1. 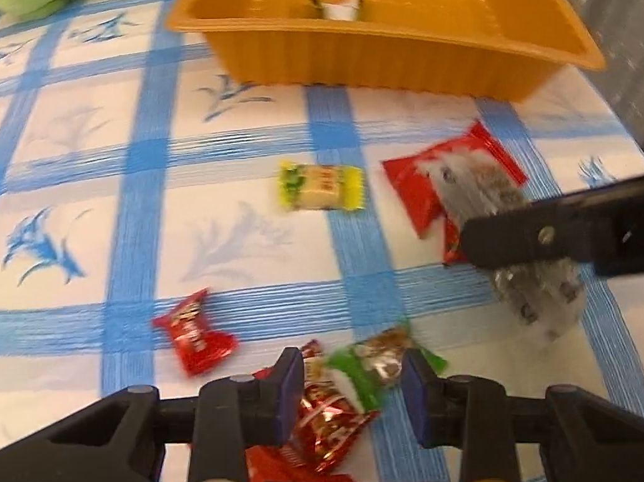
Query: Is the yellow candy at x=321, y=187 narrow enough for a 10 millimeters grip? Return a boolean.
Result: false
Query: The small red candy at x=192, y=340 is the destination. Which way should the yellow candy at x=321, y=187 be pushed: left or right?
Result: left
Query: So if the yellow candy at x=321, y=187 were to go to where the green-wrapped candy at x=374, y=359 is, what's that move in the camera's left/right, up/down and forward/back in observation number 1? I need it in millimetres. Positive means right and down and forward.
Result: (+25, +77, -52)
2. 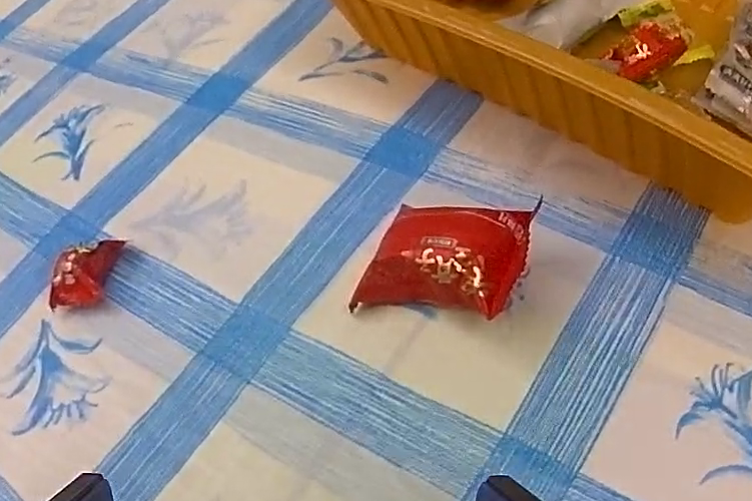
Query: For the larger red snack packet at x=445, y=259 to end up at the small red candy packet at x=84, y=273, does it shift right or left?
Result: left
